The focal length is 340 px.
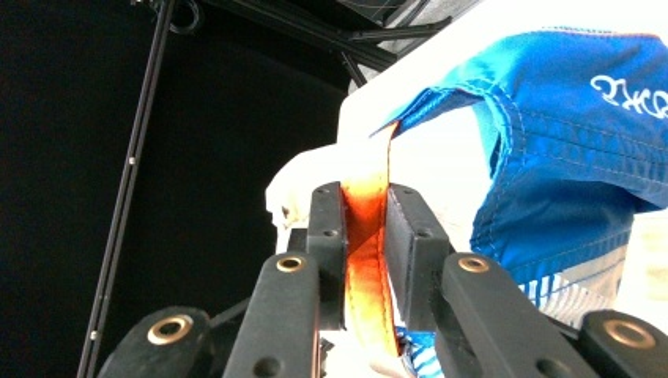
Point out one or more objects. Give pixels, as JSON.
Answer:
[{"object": "blue fabric", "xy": [567, 158]}]

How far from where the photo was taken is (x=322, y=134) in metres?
1.539

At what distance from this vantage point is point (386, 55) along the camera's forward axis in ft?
5.419

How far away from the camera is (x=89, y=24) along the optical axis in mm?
1114

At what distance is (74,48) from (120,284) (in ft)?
2.516

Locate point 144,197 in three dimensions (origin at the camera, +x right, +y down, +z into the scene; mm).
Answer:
(-628, 30, 1132)

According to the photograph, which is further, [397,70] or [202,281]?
[202,281]

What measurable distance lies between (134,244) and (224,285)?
0.329 metres

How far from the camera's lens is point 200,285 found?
1.192 meters

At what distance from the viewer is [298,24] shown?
1425mm

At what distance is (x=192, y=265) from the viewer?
118.6 centimetres

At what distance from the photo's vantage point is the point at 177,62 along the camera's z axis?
1.254 meters

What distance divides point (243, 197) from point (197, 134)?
285 mm

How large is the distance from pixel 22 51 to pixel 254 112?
2.357 ft

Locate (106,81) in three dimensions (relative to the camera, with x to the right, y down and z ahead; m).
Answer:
(-0.746, -0.354, 1.117)

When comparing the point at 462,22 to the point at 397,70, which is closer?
the point at 462,22

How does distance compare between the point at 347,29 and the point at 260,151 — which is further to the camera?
the point at 347,29

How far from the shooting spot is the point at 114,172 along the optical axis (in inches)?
42.92
